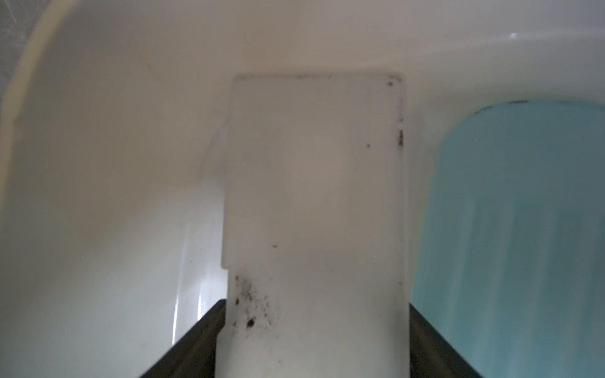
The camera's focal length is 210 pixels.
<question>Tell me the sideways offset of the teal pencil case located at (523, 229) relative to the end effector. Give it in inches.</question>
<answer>Right by 3 inches</answer>
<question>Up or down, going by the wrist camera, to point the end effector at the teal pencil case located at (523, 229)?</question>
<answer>Up</answer>
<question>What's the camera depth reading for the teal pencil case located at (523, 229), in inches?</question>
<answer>Roughly 3 inches</answer>
